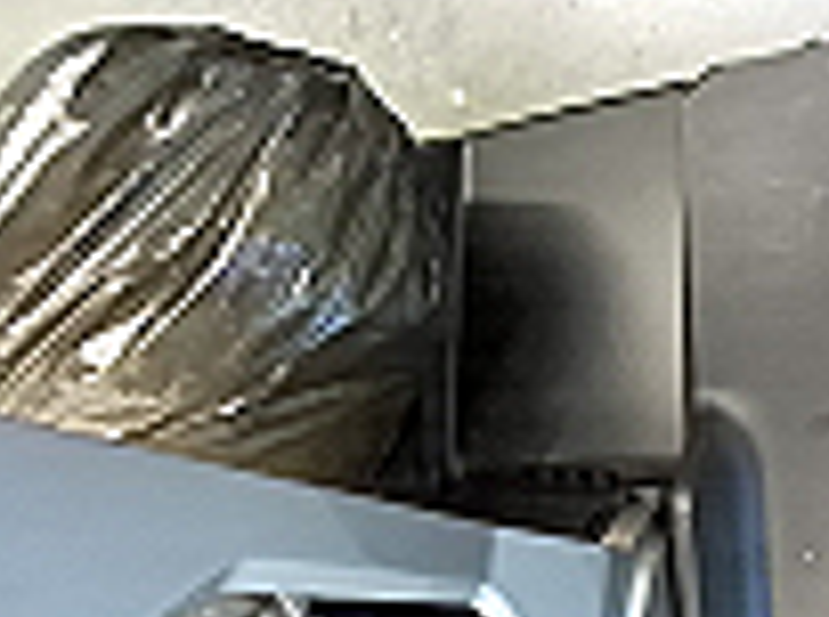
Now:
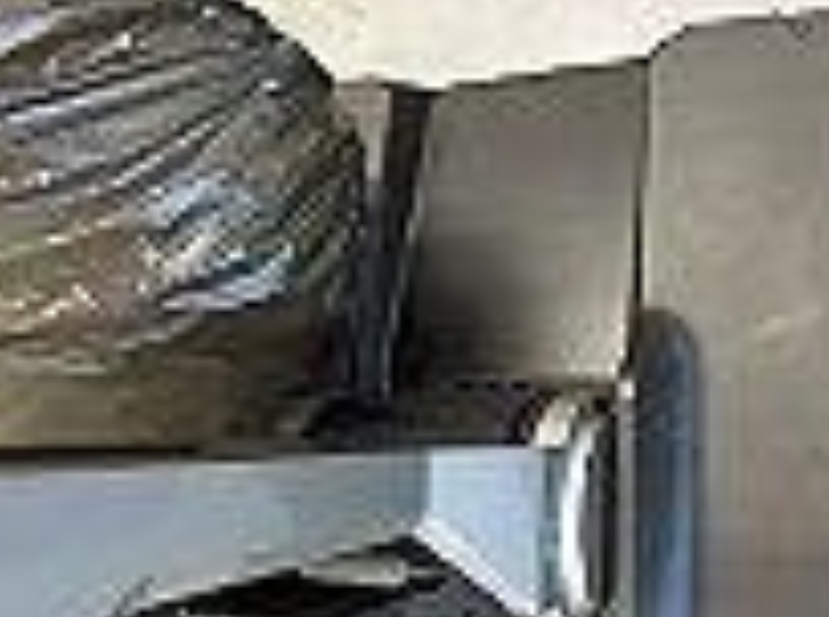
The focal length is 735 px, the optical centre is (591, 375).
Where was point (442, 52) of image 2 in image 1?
[620, 31]
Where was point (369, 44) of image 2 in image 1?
out of view
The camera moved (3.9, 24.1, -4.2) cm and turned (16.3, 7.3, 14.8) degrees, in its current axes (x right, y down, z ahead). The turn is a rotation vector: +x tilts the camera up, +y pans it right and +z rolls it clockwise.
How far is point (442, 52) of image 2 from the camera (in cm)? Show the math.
Same point in image 1: (620, 31)
Lens distortion: small
With the camera's turn undone = (620, 31) rotated by (-16.3, -7.3, -14.8) degrees = (471, 273)
Shift in y = 273 - 52 = 221 px
Pixels from centre = 273 - 375 = -102 px
Depth = (focal length · move down - pixels from centre · move ahead) / shift = (735 · 24.1 - (-102) · (-4.2)) / 221 = (17713.5 - 428.4) / 221 = 17285.1 / 221 = 78.2 cm
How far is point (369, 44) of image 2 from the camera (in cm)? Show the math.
Same point in image 1: out of view, so can't triangulate
Estimated depth ≈ 80.9 cm
